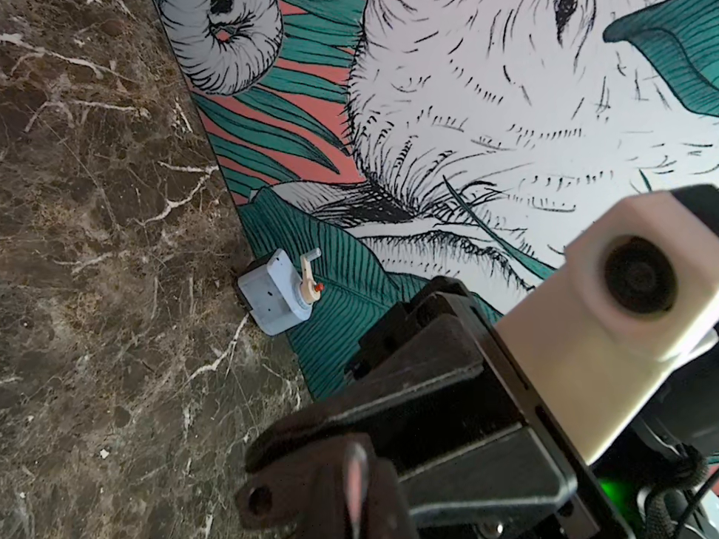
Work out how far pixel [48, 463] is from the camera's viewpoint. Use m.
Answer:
0.37 m
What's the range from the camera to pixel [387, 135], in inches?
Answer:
26 in
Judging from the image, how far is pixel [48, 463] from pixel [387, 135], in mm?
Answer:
497 mm
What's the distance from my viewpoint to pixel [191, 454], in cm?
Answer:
50 cm
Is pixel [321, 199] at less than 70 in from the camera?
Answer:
Yes
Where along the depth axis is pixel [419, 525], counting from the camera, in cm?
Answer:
13 cm
